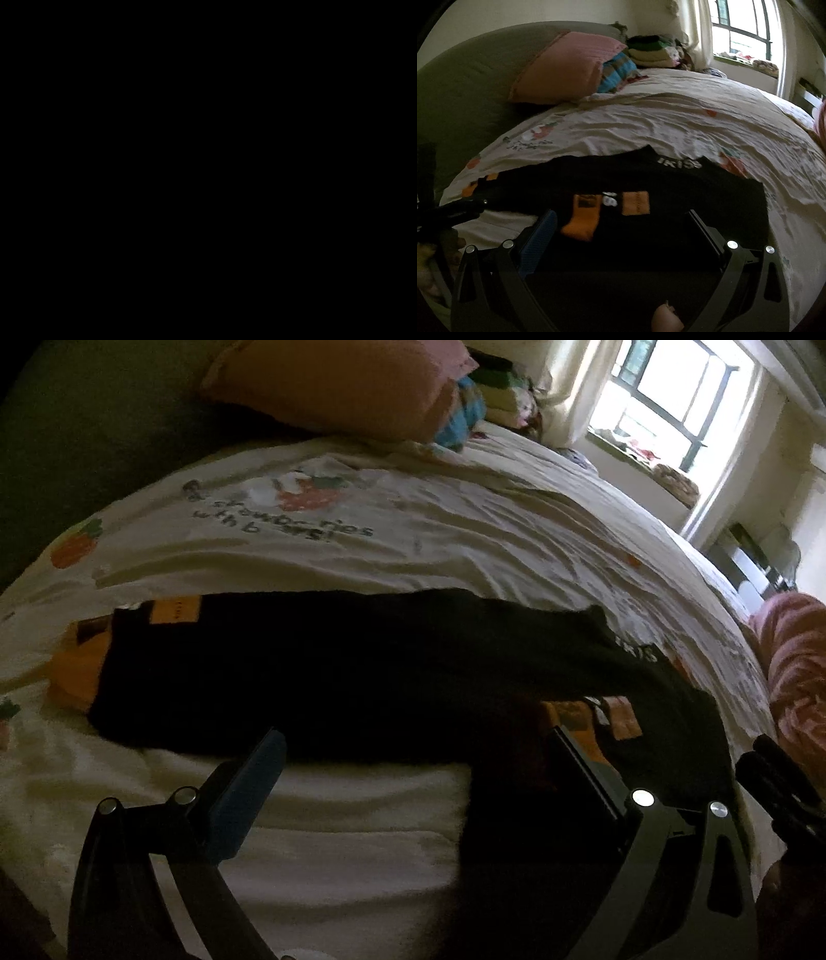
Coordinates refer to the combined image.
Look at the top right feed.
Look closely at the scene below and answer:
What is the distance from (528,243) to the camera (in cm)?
6.9

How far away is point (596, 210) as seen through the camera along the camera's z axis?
237 mm

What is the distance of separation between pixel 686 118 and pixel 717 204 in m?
0.325

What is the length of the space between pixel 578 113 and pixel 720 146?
504 mm

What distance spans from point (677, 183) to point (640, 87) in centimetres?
70.7

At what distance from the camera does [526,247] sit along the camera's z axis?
0.066 metres

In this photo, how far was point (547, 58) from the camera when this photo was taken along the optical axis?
1.842 ft

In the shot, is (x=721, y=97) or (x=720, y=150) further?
(x=721, y=97)

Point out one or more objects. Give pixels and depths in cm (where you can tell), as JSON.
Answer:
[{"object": "pink pillow", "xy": [563, 69], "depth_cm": 54.7}, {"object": "green headboard", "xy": [468, 89]}, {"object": "striped cushion", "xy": [619, 71], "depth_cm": 69.0}]

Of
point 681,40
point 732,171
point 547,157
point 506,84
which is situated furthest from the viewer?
point 681,40

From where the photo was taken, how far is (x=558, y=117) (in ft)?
1.832

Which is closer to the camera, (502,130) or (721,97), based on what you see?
(502,130)

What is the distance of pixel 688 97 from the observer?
0.548 metres

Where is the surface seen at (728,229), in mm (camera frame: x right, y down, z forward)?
(163, 93, 182)

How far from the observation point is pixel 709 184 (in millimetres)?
255

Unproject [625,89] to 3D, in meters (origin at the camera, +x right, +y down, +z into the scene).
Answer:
(0.027, -0.426, 0.780)

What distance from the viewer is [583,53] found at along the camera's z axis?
1.861 ft

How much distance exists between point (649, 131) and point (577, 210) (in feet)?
0.950
